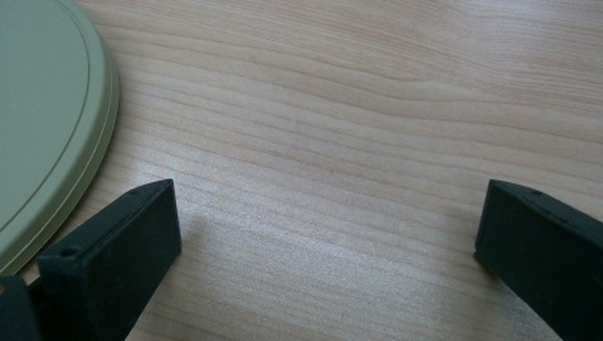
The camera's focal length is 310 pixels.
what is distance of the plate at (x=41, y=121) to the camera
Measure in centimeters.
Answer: approx. 10.8 centimeters
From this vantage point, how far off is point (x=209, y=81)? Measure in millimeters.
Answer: approx. 126 millimeters
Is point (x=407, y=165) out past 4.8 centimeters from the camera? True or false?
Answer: true
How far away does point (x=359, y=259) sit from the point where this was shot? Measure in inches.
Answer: approx. 3.7 inches
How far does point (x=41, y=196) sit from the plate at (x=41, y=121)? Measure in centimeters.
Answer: approx. 3.1 centimeters
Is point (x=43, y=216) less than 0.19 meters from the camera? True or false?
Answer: true
